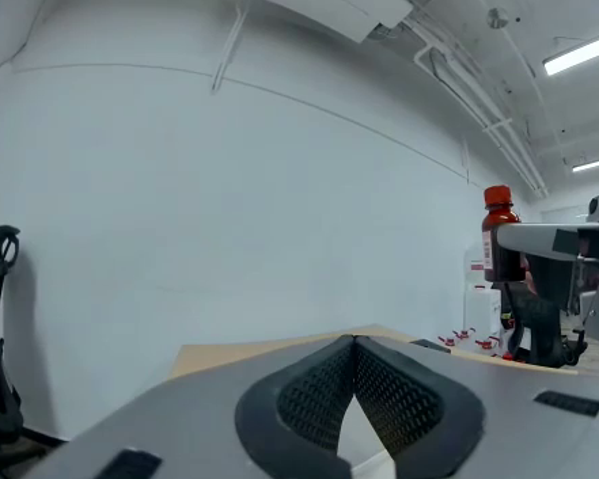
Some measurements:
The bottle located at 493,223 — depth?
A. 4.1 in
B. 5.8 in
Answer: B.
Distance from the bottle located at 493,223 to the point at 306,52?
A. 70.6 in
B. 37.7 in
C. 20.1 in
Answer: A.
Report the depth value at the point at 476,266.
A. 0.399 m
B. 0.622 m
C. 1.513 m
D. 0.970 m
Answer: C.
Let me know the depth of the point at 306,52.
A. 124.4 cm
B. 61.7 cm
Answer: A.
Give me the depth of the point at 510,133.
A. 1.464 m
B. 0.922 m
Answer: A.
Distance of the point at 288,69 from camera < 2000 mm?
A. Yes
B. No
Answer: A.
